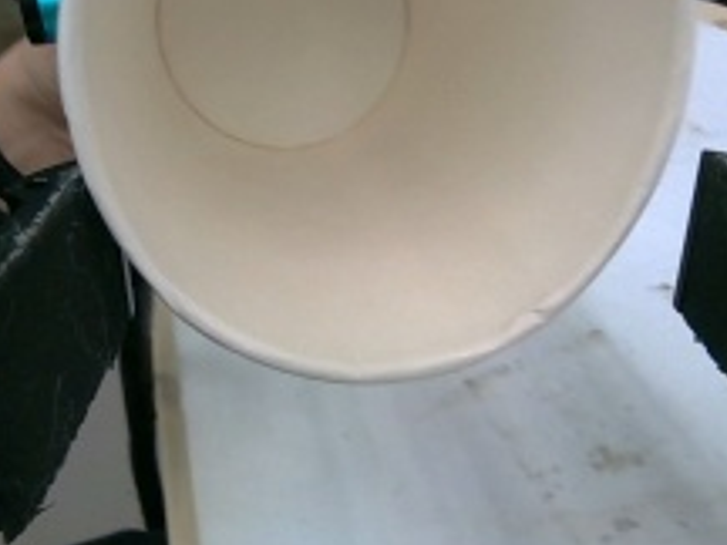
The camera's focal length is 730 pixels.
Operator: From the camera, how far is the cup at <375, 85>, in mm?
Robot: Around 154 mm.
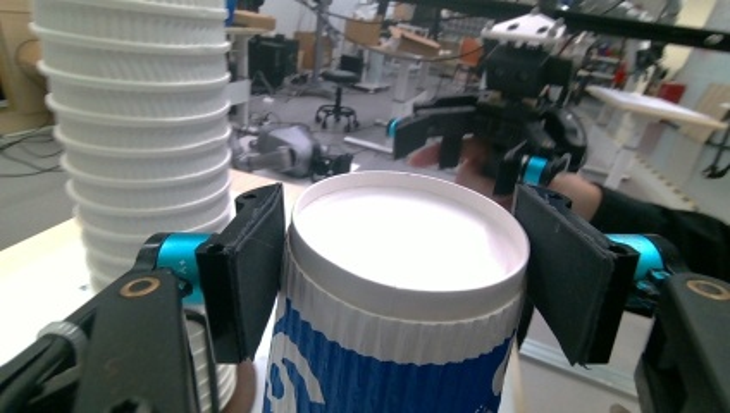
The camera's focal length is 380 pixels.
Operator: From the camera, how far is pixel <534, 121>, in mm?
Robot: Around 264 mm.
